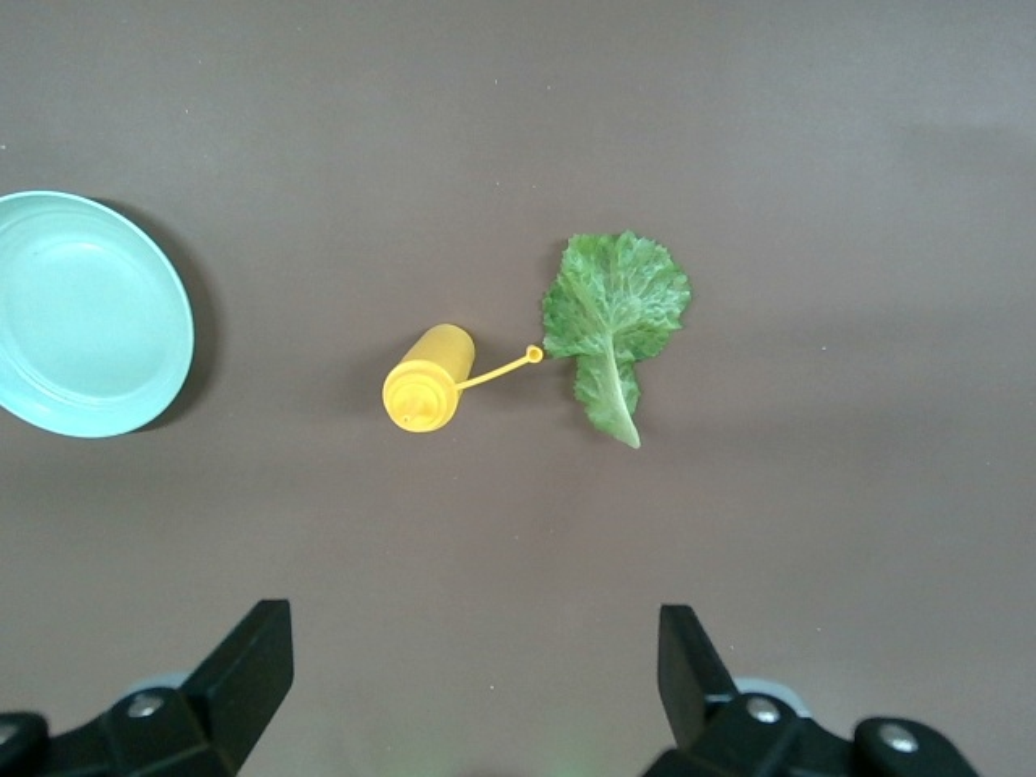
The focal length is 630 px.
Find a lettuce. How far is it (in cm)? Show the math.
Position in the image: (617, 300)
Edges: (581, 402), (638, 236)
Size in pixels = sqrt((638 - 581)**2 + (402 - 236)**2) = 176 px
Actual size ~ 14.0 cm
Distance = focal length * actual size / size in pixels = 630 * 14.0 / 176 = 50.1 cm
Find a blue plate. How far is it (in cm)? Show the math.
Position in the image: (94, 308)
Edges: (97, 204), (97, 436)
Size in pixels = 436 - 204 = 232 px
Actual size ~ 19.0 cm
Distance = focal length * actual size / size in pixels = 630 * 19.0 / 232 = 51.6 cm
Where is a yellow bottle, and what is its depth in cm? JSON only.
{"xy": [423, 387], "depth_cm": 38.0}
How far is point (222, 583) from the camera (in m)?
0.591
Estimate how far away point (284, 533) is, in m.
0.575
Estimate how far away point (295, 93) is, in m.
0.474
